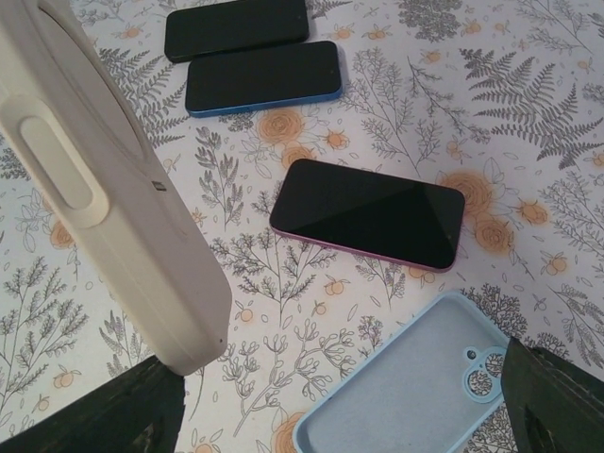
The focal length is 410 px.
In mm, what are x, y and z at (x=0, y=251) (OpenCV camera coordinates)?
(-247, 21, 357)

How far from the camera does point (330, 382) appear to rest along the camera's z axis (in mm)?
276

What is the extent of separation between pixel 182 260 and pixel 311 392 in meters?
0.20

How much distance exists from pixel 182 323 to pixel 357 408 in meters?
0.21

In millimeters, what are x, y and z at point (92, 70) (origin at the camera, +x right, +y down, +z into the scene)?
(-63, -47, 129)

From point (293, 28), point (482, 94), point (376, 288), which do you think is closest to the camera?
point (376, 288)

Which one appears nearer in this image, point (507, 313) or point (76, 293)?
point (507, 313)

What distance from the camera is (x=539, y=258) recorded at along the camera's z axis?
28.9cm

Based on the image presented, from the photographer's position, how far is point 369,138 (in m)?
0.35

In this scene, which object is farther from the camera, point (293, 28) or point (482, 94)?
point (293, 28)

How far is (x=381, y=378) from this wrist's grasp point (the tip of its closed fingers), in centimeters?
19.4

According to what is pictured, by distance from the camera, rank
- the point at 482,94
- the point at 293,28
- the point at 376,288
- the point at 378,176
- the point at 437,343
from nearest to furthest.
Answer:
the point at 437,343 < the point at 376,288 < the point at 378,176 < the point at 482,94 < the point at 293,28

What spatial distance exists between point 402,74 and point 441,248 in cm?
18.5

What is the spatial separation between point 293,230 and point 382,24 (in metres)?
0.25

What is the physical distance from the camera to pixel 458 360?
0.877 ft

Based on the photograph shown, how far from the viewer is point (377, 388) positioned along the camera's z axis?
0.27 m

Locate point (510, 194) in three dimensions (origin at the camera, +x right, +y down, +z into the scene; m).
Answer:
(0.169, -0.026, 0.314)

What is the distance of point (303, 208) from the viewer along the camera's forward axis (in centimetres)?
32.7

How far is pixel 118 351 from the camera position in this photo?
307 mm

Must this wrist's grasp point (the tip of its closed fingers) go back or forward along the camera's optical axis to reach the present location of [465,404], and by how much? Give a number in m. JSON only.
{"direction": "forward", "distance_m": 0.162}

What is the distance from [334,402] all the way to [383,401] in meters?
0.03

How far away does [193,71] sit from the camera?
40.5cm

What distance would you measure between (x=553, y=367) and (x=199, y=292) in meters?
0.08

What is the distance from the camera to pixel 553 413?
7.4cm

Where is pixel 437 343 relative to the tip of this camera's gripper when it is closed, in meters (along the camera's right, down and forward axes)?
(0.083, 0.047, 0.180)

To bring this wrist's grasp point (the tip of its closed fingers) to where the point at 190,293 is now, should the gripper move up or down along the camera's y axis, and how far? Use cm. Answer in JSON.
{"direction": "up", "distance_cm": 2.0}
